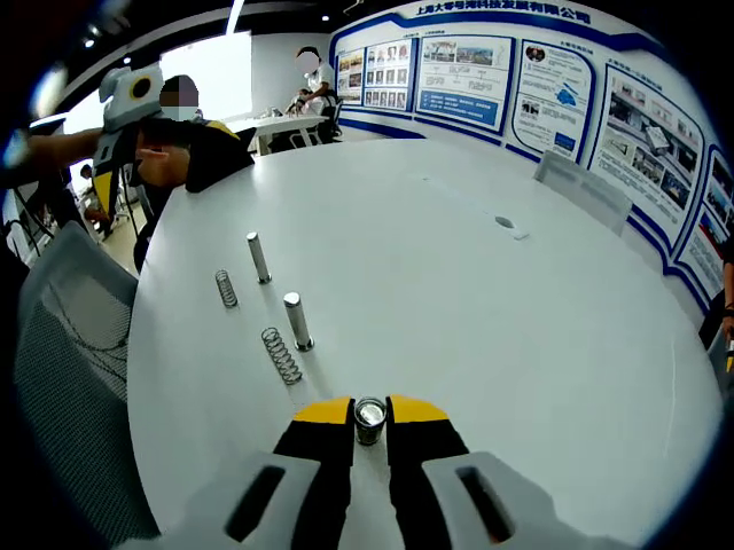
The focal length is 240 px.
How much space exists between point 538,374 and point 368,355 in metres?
0.162

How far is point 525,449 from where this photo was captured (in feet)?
0.417

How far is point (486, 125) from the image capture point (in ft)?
5.617

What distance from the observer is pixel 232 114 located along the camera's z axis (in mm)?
2855

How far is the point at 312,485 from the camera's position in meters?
0.044

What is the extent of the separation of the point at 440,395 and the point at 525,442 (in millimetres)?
87

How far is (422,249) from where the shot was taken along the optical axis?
305mm

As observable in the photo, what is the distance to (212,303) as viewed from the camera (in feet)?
0.717

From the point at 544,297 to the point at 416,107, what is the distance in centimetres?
293.9

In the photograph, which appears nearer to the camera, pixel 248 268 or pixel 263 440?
pixel 263 440

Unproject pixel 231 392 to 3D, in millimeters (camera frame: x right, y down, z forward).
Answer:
(-111, 86, 155)

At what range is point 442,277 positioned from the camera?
267 mm

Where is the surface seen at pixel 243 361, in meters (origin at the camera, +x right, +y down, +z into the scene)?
(-0.107, 0.065, 0.176)

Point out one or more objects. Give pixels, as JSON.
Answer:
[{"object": "mesh chair", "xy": [69, 379]}, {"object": "end pin", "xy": [369, 421]}]

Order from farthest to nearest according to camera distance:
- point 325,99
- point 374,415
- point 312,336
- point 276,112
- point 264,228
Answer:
point 276,112, point 325,99, point 264,228, point 312,336, point 374,415

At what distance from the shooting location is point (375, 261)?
0.919 feet

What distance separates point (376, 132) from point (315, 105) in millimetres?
1253

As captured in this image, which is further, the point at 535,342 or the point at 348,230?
the point at 348,230
